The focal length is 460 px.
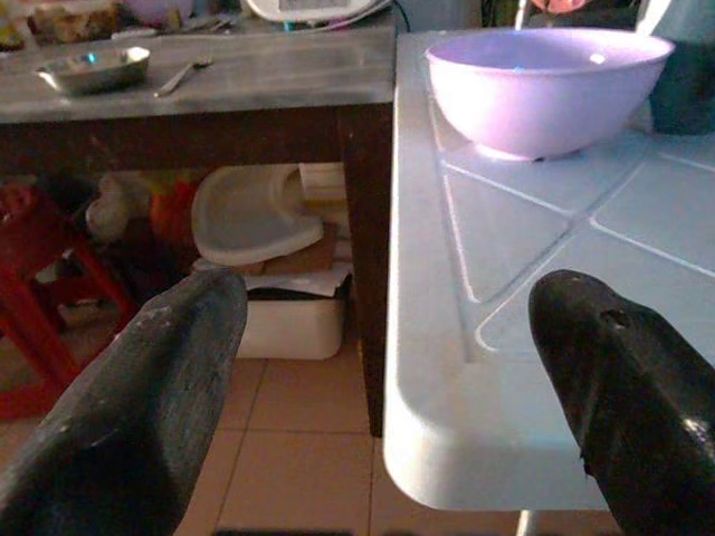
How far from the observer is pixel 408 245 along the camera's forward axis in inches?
8.96

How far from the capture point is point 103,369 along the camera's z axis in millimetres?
63

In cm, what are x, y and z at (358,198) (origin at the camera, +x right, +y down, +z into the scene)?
(-0.5, -9.0, 58.0)

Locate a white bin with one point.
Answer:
(278, 318)

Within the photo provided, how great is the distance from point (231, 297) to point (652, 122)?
333 millimetres

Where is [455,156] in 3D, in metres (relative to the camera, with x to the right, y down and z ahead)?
(0.064, -0.077, 0.312)

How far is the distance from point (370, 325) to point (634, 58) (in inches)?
21.15

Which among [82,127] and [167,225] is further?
[167,225]

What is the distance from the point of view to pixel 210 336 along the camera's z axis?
7.9 cm

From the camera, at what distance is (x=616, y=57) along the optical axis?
1.014ft

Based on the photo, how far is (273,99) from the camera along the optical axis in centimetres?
49.2

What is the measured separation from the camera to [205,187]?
115.9 cm

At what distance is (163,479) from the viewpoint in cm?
6.4

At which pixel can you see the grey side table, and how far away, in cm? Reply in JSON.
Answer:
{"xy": [223, 84], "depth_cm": 53.2}

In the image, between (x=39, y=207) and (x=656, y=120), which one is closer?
(x=656, y=120)

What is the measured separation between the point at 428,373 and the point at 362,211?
0.449 meters

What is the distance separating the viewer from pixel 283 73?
555 millimetres

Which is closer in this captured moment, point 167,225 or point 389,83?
point 389,83

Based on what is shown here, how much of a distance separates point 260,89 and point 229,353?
471 millimetres
